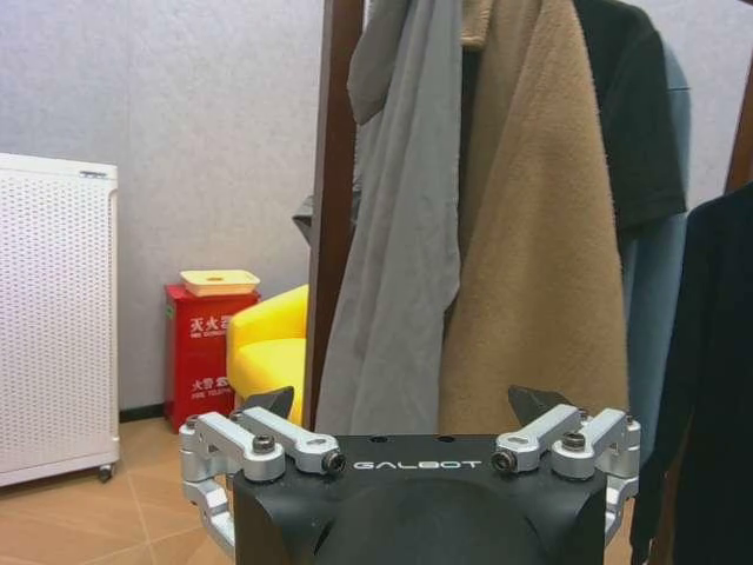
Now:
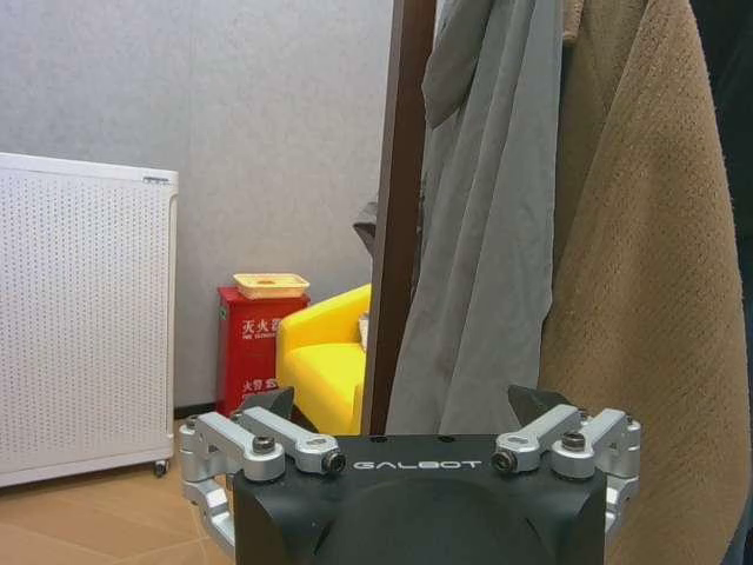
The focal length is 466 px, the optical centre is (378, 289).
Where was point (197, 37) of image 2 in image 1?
[135, 26]
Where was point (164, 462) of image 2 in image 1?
[109, 466]
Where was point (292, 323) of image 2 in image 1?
[243, 320]
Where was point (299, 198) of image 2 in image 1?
[247, 193]
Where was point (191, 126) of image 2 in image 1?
[131, 119]
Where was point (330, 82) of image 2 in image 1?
[277, 77]
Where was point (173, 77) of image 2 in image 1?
[110, 67]
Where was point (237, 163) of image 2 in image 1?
[181, 157]
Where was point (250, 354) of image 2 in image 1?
[199, 353]
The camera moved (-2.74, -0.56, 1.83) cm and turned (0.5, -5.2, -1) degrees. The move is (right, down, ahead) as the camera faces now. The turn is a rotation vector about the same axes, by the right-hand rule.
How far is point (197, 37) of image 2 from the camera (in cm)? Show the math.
In image 1: (135, 26)
Lens distortion: small
Without the rotation = (135, 26) rotated by (-0.5, 5.2, 1) degrees = (192, 38)
Disparity in x = 192 - 197 = -5 px, too small to triangulate
Depth by eye: about 172.1 cm
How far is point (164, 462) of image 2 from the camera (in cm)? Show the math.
In image 1: (109, 466)
Lens distortion: small
Without the rotation = (109, 466) rotated by (-0.5, 5.2, 1) degrees = (159, 458)
Disparity in x = 159 - 164 = -5 px, too small to triangulate
Depth by eye: about 156.9 cm
